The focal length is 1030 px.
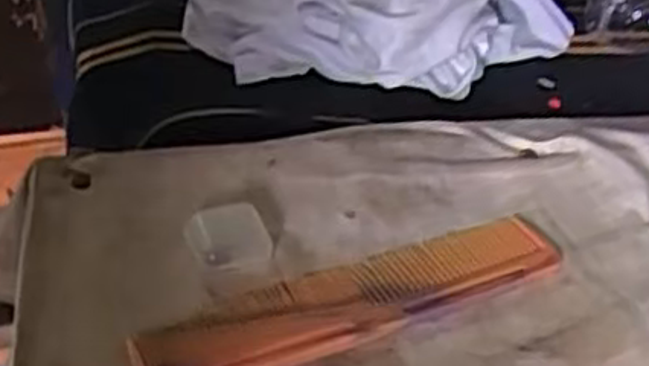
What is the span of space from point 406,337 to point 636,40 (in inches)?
14.02

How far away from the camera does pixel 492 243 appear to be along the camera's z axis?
0.490 meters

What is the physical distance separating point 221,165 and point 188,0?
18.8 centimetres

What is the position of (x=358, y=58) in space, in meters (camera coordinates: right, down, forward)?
(0.021, -0.076, 0.629)

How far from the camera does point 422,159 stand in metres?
0.527

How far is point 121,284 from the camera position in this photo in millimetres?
450

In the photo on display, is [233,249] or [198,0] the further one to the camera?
[198,0]

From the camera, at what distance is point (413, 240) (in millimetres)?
493

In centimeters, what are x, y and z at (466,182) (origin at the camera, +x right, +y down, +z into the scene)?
(7.3, 0.0, 52.2)

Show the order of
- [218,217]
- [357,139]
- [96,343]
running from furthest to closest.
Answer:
[357,139] → [218,217] → [96,343]

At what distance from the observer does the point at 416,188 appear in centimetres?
51.4

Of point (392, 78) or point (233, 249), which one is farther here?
point (392, 78)

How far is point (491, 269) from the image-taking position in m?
0.476

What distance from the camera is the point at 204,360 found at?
16.52 inches

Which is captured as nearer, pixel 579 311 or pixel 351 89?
pixel 579 311

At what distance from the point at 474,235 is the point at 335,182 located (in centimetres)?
7.3

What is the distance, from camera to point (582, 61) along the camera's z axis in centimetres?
69.3

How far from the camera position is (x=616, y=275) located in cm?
48.3

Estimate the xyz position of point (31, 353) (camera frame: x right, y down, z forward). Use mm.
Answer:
(-118, 68, 419)

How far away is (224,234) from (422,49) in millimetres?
201

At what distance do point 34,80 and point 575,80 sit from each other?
75.9 cm

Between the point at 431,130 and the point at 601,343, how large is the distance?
0.156m

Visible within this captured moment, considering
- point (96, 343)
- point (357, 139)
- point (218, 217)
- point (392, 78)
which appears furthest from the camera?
point (392, 78)
